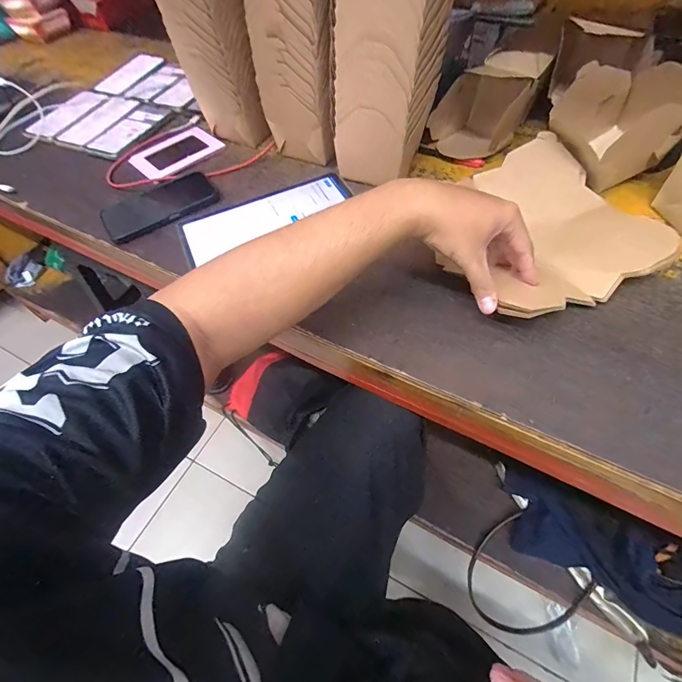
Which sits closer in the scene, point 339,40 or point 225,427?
point 339,40

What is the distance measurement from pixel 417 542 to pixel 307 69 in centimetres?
98.7

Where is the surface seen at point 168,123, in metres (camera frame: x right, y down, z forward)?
(-0.326, -0.410, 0.717)

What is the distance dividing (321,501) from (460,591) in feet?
2.221

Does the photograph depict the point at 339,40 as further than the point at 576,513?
No

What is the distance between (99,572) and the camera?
199 mm

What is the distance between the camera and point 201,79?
0.588 meters

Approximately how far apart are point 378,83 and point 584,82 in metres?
0.258

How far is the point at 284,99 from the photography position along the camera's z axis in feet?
1.766

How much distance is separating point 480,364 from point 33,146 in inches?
33.59

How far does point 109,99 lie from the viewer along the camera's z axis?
2.488 ft

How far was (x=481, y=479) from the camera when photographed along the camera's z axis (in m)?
0.866

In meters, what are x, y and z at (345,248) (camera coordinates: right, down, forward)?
(0.004, -0.081, 0.334)

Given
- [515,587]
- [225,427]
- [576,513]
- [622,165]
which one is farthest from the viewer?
[225,427]

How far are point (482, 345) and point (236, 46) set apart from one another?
20.66 inches

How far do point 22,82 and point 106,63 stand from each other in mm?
172

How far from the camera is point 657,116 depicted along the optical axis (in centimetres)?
43.8

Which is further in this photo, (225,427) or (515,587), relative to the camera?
(225,427)

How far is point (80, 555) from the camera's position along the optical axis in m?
0.193

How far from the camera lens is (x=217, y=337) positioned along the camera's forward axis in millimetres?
334

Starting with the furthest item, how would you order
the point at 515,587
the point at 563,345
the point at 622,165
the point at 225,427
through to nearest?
the point at 225,427 → the point at 515,587 → the point at 622,165 → the point at 563,345

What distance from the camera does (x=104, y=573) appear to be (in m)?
0.200

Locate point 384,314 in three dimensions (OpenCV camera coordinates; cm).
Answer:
(5.2, -3.1, 45.2)
